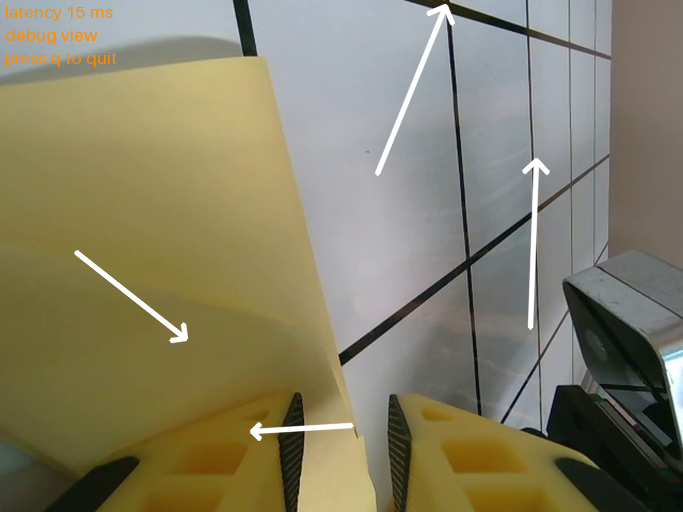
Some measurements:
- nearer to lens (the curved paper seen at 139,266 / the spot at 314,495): the curved paper seen at 139,266
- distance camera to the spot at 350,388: 12 centimeters
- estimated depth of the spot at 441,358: 17 centimeters
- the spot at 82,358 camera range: 7 centimeters
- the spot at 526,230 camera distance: 24 centimeters
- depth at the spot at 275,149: 10 centimeters
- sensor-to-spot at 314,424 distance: 11 centimeters
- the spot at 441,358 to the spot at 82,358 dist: 13 centimeters
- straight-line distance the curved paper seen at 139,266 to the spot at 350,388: 7 centimeters
